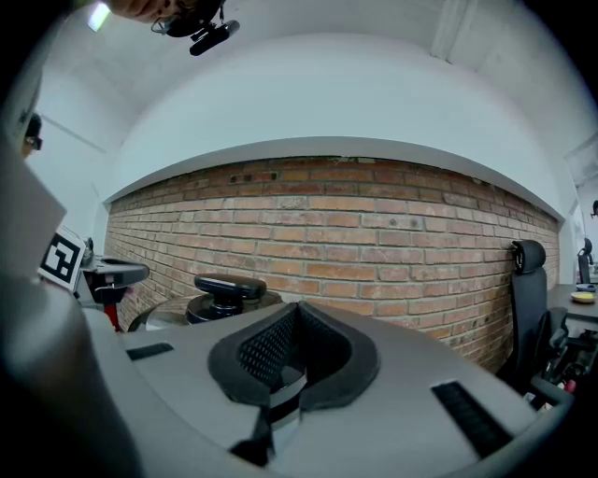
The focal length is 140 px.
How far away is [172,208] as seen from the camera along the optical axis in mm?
620

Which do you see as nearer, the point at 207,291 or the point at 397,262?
the point at 207,291

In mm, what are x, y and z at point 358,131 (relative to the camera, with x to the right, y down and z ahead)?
(173, -311, 347)

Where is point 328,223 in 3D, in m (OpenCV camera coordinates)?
(0.094, -0.040, 0.462)

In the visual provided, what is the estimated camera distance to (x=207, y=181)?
0.595 m

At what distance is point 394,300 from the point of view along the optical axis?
1.272 feet

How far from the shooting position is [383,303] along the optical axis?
0.393 metres

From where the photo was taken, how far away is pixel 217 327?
2.50 inches

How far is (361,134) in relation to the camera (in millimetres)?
344

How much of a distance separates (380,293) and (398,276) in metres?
0.080

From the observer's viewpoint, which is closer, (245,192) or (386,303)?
(386,303)

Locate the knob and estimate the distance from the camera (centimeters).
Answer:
[228, 289], 14.4 centimeters

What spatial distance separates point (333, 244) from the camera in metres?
0.450

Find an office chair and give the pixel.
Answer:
(529,300)

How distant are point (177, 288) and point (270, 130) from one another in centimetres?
79.3

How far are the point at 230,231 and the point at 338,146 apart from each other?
49.8 cm

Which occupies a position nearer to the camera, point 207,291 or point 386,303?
point 207,291

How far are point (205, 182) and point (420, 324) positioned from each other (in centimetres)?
108.2

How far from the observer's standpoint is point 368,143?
0.364m
